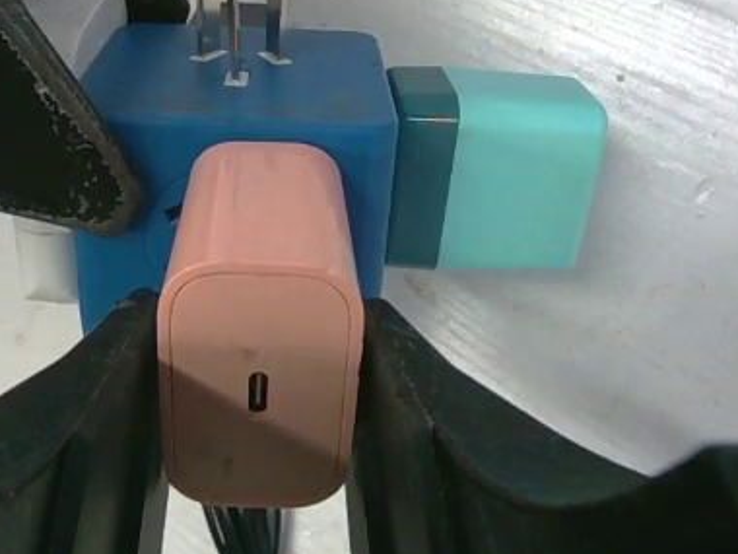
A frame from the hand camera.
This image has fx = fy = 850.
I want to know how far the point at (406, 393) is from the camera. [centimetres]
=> ~9.8 centimetres
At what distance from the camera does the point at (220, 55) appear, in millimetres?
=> ~162 millimetres
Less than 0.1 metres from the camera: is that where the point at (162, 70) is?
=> No
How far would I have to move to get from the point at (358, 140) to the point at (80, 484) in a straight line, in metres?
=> ~0.083 metres
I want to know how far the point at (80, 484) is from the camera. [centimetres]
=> ~7.8 centimetres
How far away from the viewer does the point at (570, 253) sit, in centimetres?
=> ~18.4 centimetres
